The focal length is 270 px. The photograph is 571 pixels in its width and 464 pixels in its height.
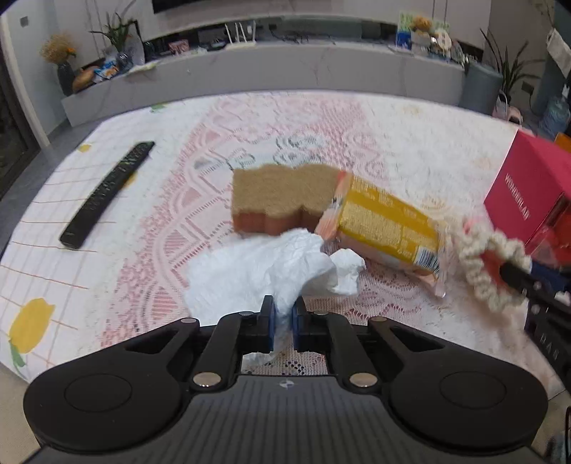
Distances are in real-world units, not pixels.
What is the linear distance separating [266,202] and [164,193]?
0.512ft

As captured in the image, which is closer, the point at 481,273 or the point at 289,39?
the point at 481,273

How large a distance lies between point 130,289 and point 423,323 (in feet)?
0.882

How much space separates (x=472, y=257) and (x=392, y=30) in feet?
6.210

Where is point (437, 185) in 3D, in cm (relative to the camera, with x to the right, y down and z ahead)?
(19.4, -7.0, 29.8)

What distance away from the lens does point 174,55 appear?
141.7 centimetres

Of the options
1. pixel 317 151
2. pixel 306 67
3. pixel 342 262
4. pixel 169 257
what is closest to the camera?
pixel 342 262

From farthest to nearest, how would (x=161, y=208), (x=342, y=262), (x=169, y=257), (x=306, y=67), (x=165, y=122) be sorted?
(x=306, y=67), (x=165, y=122), (x=161, y=208), (x=169, y=257), (x=342, y=262)

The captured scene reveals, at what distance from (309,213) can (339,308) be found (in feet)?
0.282

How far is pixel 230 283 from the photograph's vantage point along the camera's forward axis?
182mm

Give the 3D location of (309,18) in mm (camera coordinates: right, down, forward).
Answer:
(157, -1432, 1284)

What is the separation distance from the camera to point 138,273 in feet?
0.778

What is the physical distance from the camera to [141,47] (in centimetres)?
136.4

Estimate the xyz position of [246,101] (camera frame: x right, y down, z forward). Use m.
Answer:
(-0.076, -0.269, 0.468)

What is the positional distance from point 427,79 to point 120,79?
2.064 m

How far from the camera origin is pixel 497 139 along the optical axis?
0.387 meters

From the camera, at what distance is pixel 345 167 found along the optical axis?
0.319 meters

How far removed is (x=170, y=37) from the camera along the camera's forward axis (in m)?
1.378

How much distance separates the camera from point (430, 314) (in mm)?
198

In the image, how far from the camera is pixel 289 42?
1.317 metres

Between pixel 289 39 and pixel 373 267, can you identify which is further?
pixel 289 39

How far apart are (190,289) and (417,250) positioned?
18.3 centimetres

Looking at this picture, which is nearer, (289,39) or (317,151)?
(317,151)
